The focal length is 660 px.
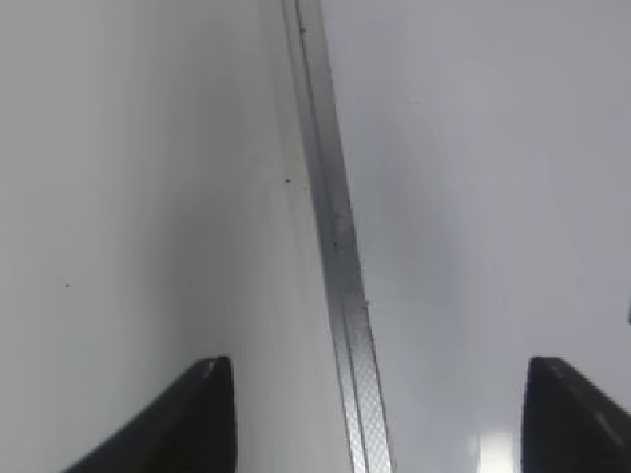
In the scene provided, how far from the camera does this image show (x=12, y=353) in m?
0.324

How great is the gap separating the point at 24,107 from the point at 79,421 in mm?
154

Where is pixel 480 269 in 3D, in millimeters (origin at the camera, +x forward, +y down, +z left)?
(300, 15, -76)

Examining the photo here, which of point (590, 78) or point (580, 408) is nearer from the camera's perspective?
point (580, 408)

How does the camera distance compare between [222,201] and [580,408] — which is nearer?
[580,408]

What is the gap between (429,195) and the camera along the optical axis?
30.6 cm

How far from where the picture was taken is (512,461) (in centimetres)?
29.1

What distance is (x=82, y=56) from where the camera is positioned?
33.4 cm

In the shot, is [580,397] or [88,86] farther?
[88,86]

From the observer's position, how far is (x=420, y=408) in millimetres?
298

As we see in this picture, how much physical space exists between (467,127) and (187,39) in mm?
143

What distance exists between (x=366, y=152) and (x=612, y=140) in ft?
0.373

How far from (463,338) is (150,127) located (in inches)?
7.11

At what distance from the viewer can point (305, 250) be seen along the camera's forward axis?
0.311 m

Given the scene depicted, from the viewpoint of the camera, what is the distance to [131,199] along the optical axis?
32.4 cm

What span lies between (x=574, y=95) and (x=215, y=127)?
0.559ft

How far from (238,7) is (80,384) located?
19.6 centimetres

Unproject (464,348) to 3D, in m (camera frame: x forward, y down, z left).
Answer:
(0.298, 0.051, -0.068)

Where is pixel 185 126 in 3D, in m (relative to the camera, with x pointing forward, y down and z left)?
(0.324, -0.054, 0.063)

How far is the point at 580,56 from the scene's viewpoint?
0.993 feet

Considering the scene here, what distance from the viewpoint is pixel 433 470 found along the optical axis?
0.966ft
